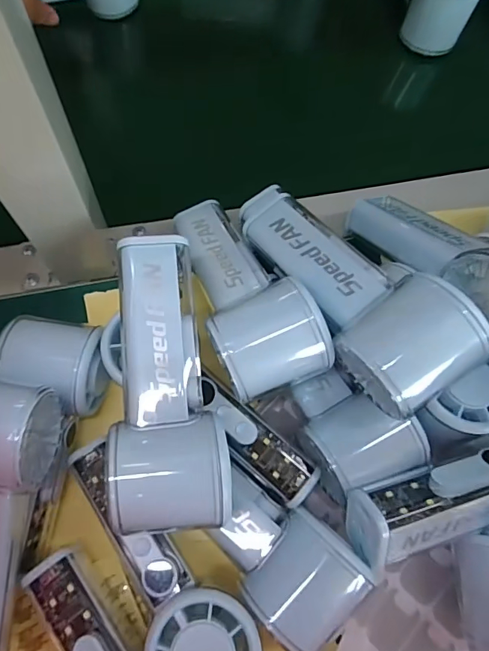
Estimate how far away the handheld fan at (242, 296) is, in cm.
28.4
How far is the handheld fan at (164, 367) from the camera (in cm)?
25.0
